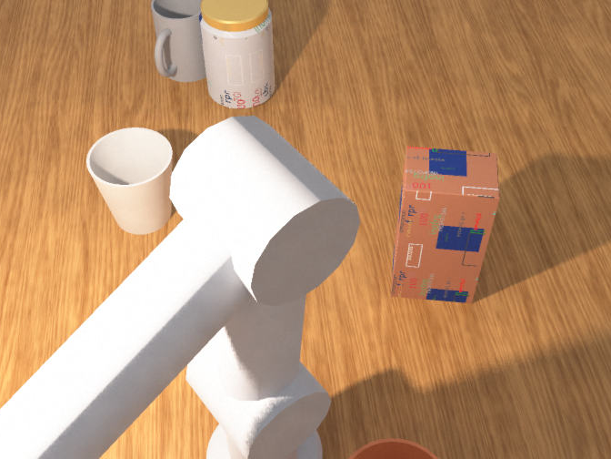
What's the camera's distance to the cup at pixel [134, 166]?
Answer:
About 91.3 centimetres
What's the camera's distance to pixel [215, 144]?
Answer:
About 45.1 centimetres
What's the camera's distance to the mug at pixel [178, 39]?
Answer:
About 102.6 centimetres
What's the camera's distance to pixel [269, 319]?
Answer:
About 49.8 centimetres
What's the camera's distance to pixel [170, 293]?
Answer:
About 43.3 centimetres
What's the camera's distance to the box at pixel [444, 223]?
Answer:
About 74.6 centimetres
